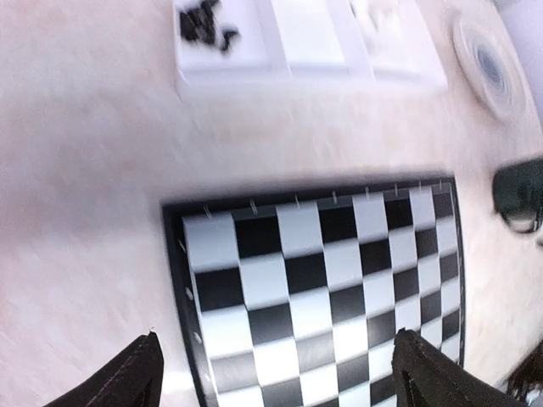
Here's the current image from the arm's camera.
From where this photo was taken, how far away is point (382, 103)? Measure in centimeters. 28 cm
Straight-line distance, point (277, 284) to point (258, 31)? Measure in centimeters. 22 cm
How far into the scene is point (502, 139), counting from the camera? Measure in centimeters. 36 cm
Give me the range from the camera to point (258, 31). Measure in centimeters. 24 cm
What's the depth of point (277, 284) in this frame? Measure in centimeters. 22 cm
